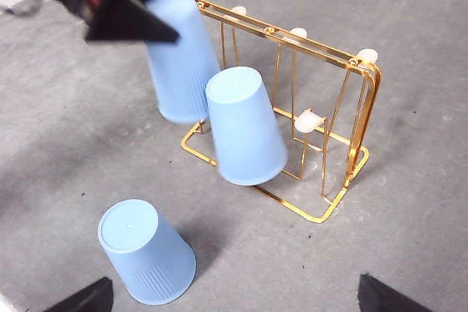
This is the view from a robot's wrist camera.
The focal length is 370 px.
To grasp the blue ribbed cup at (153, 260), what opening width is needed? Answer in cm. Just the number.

6.6

